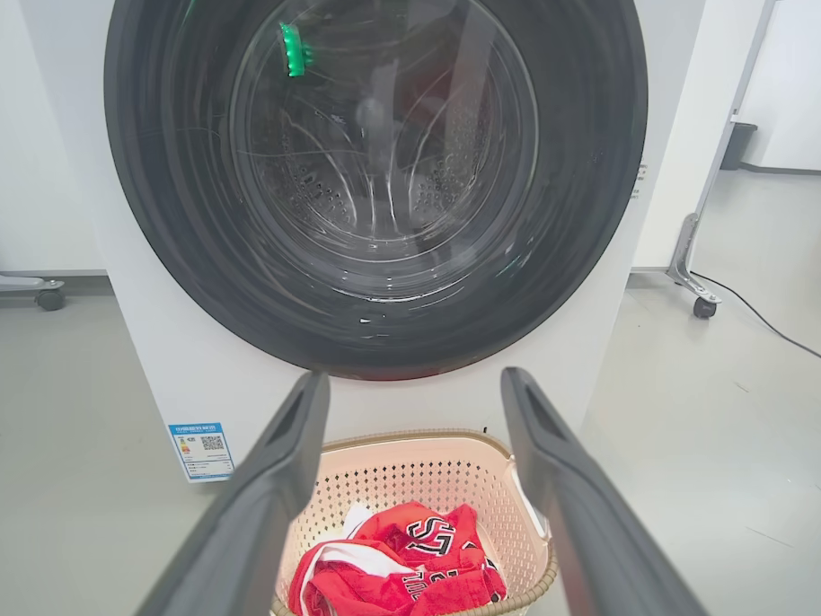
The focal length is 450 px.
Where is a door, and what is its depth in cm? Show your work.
Position in the image: (595, 169)
Opposite edges: (121, 185), (633, 185)
Size in pixels = 633 - 121 = 512 px
Physical size ≈ 46.2 cm
Distance = focal length × physical size / size in pixels = 450 × 46.2 / 512 = 40.6 cm
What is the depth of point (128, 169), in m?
0.380
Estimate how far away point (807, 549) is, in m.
0.555
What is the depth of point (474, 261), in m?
0.488
